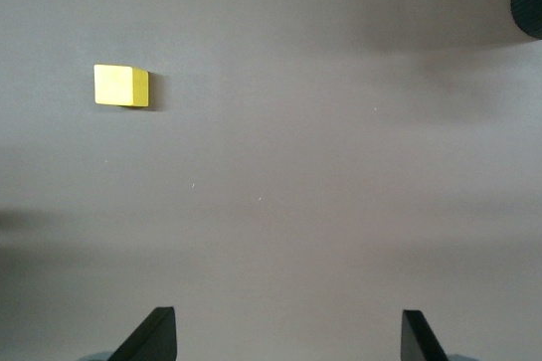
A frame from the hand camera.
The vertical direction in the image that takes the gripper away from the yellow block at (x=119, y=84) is down.
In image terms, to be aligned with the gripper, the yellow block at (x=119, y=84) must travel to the right.
